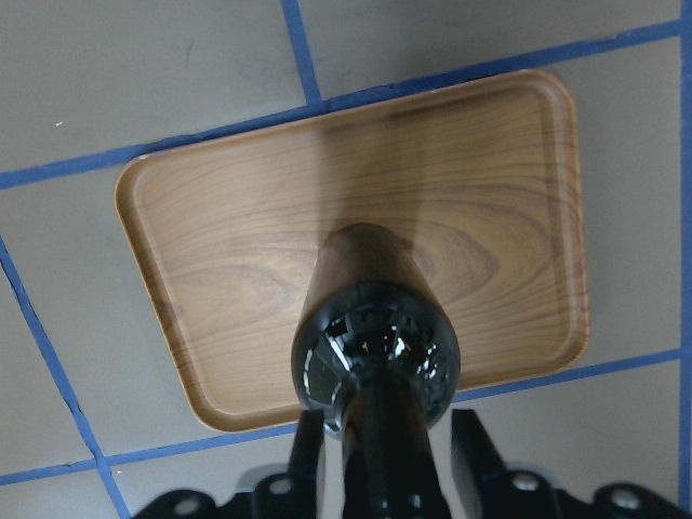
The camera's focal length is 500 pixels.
The tray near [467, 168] is located 22.7 centimeters from the end effector's fingertips.
